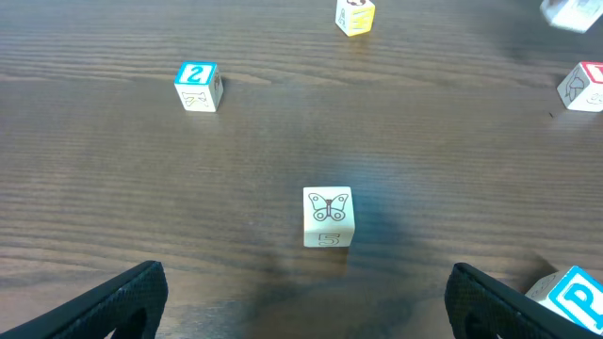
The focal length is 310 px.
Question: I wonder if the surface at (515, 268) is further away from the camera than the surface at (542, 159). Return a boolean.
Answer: False

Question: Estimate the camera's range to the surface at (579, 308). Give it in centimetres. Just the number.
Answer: 15.3

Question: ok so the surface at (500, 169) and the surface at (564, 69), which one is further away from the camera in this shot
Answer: surface at (564, 69)

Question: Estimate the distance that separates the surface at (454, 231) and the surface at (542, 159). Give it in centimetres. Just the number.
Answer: 10.7

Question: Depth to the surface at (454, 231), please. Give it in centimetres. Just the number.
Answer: 21.0

